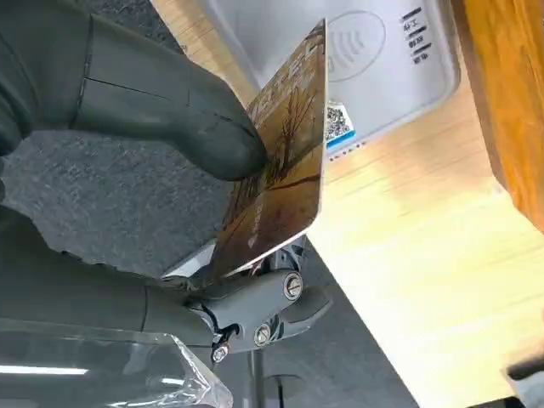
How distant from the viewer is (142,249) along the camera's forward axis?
45.70 inches

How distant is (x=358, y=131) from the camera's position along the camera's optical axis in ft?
0.589

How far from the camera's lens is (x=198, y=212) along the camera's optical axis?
3.547 feet

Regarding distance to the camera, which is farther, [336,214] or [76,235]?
[76,235]

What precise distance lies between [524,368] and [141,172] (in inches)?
34.97

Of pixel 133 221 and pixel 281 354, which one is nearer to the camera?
pixel 133 221

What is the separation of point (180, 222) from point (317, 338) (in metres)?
0.813

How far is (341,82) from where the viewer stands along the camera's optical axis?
0.163 m

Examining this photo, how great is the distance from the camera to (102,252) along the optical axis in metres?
1.161

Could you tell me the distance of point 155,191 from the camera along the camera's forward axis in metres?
1.023

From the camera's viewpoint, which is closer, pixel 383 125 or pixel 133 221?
pixel 383 125

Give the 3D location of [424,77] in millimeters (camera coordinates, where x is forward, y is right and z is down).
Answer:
(168, 68, -57)

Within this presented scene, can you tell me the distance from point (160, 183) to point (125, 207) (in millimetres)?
145

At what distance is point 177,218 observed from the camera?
3.579 ft

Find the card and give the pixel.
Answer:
[280,162]

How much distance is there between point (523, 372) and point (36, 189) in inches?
44.96

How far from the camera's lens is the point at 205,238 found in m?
1.149

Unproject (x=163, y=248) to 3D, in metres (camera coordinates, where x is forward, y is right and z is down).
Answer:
(1.167, -0.350, 0.144)
